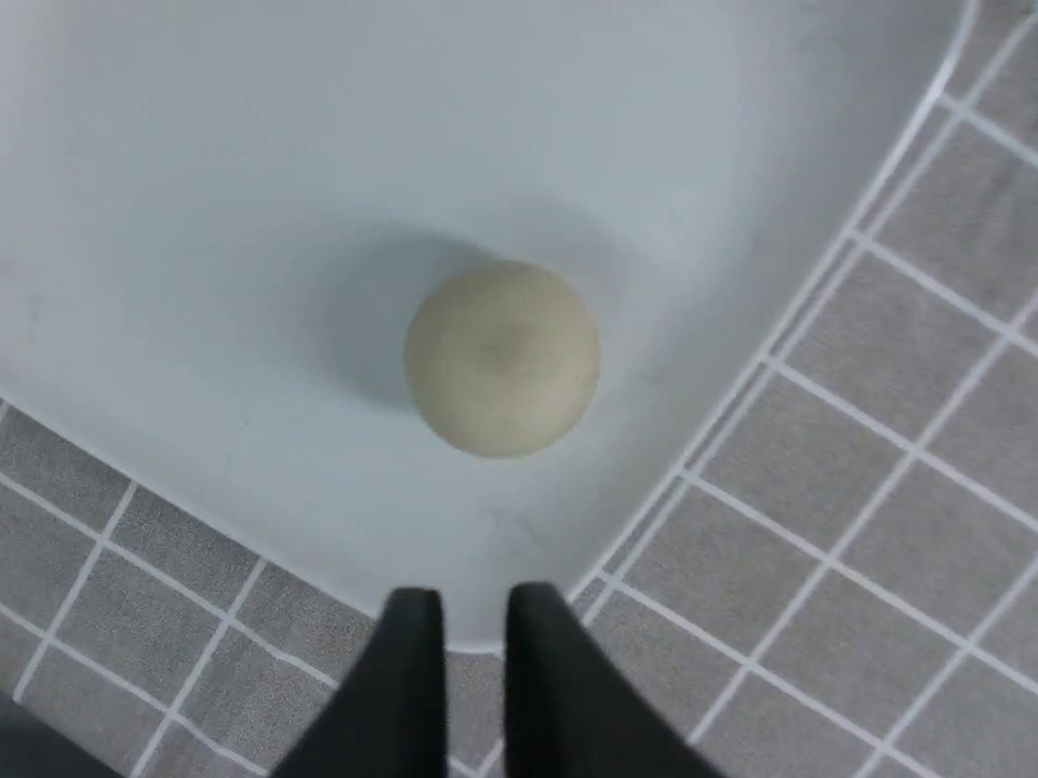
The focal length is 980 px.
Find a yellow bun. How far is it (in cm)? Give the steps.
Pixel: (501, 352)
Edge pixels: (410, 392), (596, 330)
Apparent size = sqrt((596 - 410)**2 + (392 - 330)**2) = 196 px
True size ~ 5.1 cm
Depth = focal length * true size / apparent size = 980 * 5.1 / 196 = 25.5 cm
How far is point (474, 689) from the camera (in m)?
0.310
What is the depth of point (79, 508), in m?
0.323
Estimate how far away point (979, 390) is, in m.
0.274
